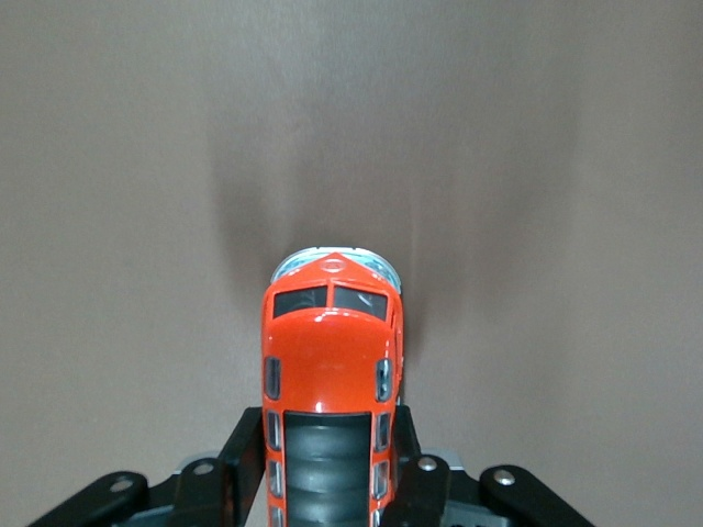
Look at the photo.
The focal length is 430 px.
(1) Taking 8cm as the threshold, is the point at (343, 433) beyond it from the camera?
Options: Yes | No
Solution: Yes
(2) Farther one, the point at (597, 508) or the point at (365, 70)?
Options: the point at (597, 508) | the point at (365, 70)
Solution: the point at (597, 508)
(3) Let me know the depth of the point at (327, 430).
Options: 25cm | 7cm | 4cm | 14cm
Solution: 14cm
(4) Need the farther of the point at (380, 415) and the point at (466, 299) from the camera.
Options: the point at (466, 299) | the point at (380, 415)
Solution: the point at (466, 299)
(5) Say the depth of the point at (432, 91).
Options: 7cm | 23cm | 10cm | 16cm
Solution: 16cm
